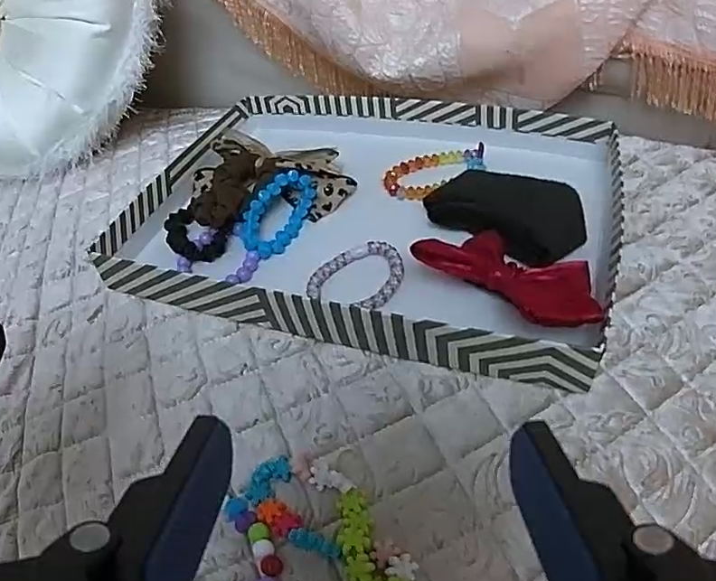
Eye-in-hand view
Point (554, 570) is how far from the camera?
approx. 82 mm
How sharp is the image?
Slightly soft and grainy
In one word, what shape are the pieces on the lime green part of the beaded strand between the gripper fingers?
Flowers
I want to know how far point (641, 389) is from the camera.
approx. 256 mm
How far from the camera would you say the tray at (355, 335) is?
approx. 294 mm
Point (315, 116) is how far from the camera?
approx. 476 mm
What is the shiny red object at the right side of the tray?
It is a red bow.
